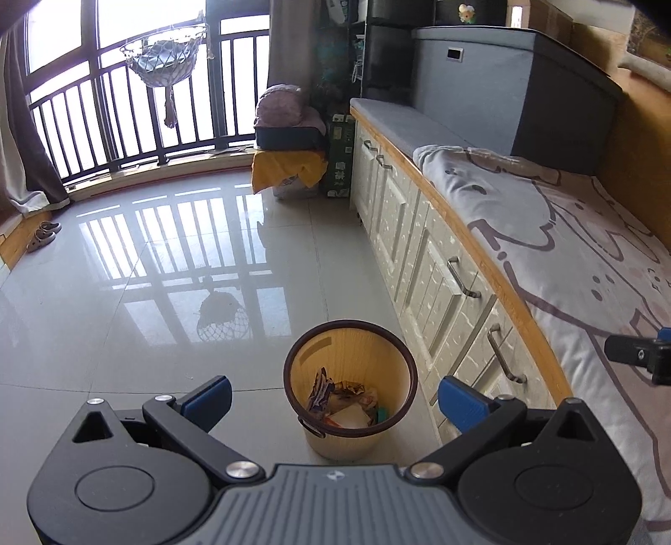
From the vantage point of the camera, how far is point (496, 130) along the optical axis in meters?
0.607

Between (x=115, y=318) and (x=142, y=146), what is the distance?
1395mm

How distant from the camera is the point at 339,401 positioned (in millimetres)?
702

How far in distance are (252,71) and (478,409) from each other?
2039 millimetres

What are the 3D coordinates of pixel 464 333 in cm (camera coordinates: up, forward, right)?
(-5.1, 54.1, 23.9)

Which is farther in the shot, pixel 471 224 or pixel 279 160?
pixel 279 160

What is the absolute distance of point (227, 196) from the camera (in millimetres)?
1561

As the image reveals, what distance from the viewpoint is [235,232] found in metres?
1.320

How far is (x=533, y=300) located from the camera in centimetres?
31.1

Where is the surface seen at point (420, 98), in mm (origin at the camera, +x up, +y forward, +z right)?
(793, 969, 325)

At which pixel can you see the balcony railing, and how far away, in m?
(126,113), 1.405 m

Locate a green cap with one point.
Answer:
[383,415]

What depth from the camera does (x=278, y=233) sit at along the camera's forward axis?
1320 mm

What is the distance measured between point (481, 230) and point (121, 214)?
6.143 feet

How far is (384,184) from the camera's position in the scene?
3.057 feet

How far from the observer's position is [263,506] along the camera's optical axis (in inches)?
1.92

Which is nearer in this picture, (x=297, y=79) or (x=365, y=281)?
(x=365, y=281)

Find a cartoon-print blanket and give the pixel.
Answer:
(587,268)

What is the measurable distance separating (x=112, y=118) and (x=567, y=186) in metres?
2.416

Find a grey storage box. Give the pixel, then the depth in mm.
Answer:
(503, 84), 524 mm
